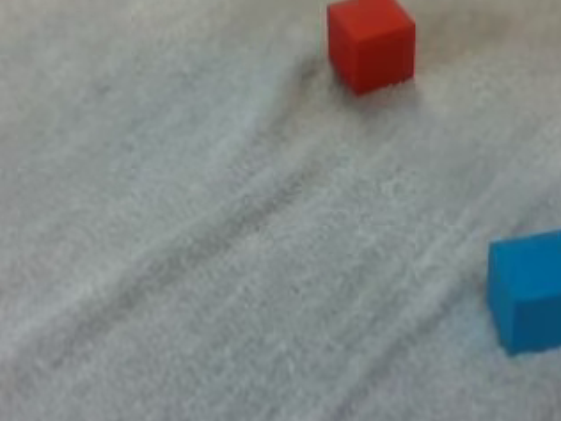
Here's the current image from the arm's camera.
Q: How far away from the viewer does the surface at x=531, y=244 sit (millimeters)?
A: Approx. 498 mm.
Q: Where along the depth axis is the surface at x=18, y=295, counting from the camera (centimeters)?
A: Approx. 54.2 cm.
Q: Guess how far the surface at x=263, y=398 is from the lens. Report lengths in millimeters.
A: Approx. 490 mm.
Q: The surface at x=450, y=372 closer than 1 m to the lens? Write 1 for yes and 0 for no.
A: 1
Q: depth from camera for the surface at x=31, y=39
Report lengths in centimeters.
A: Approx. 69.0 cm.
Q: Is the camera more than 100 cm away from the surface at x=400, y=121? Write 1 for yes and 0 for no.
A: 0
